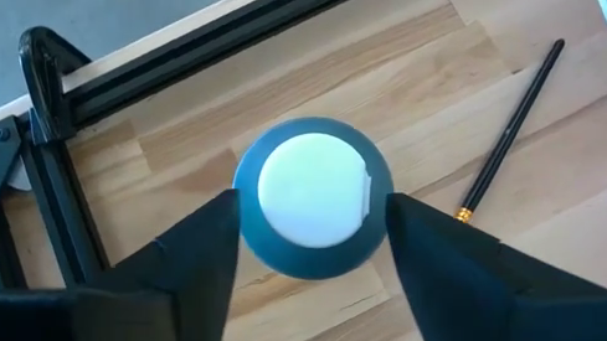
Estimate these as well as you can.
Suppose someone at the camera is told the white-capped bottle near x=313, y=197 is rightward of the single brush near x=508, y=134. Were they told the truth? No.
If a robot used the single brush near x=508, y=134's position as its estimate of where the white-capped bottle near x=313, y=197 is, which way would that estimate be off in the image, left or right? Right.
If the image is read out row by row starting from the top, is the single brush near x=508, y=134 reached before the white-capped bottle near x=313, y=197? Yes.
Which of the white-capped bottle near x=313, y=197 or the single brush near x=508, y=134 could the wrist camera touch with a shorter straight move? The white-capped bottle.
